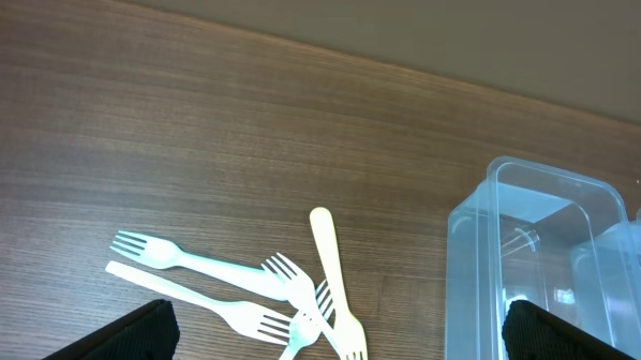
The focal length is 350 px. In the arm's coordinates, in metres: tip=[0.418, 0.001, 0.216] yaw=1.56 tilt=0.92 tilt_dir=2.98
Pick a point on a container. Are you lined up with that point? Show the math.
Container: pixel (530, 223)
Going straight down, the gripper lands at: (289, 346)
Offset right in the picture: about 0.258 m
Offset up in the picture: about 0.129 m
Picture right, in the arm's axes = (cos(yaw), sin(yaw)) = (cos(1.56), sin(1.56)) = (0.011, 1.000)
Picture up, in the arm's axes = (-sin(yaw), cos(yaw)) = (-1.000, 0.011)
Move = offset right * picture right + offset up * picture up = 0.258 * (0.011, 1.000) + 0.129 * (-1.000, 0.011) = (-0.126, 0.259) m
Goal = tip + move = (0.418, 0.001) + (-0.126, 0.259) = (0.292, 0.260) m
Length of the move = sqrt((-0.126)^2 + 0.259^2) = 0.288 m
Lined up (within 0.02 m)? 0.288 >= 0.02, so no
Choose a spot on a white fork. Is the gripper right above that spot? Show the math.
White fork: pixel (306, 331)
Going straight down, the gripper lands at: (289, 346)
Offset right in the picture: about 0.013 m
Offset up in the picture: about 0.012 m
Picture right, in the arm's axes = (cos(yaw), sin(yaw)) = (cos(1.56), sin(1.56)) = (0.011, 1.000)
Picture up, in the arm's axes = (-sin(yaw), cos(yaw)) = (-1.000, 0.011)
Move = offset right * picture right + offset up * picture up = 0.013 * (0.011, 1.000) + 0.012 * (-1.000, 0.011) = (-0.012, 0.013) m
Goal = tip + move = (0.418, 0.001) + (-0.012, 0.013) = (0.406, 0.014) m
Length of the move = sqrt((-0.012)^2 + 0.013^2) = 0.018 m
Lined up (within 0.02 m)? 0.018 < 0.02, so yes
